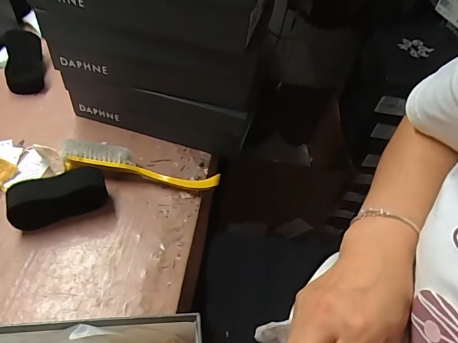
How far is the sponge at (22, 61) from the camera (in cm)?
67.8
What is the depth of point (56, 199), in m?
0.48
